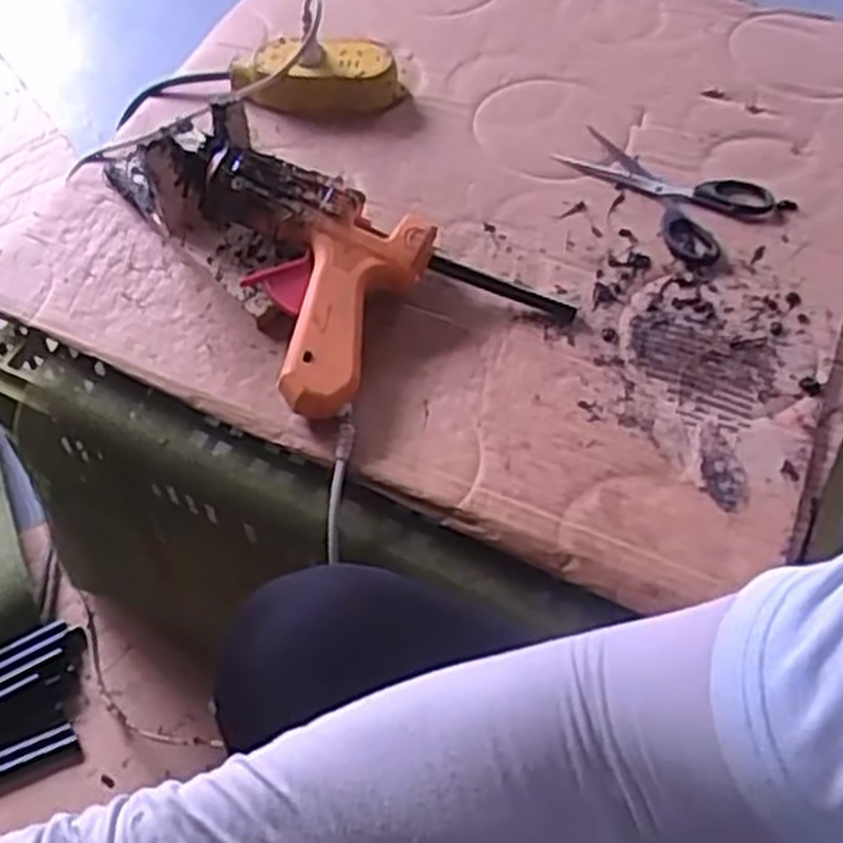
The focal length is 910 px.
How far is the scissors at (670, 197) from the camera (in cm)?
66.0
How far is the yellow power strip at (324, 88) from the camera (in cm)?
74.0
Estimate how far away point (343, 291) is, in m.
0.568
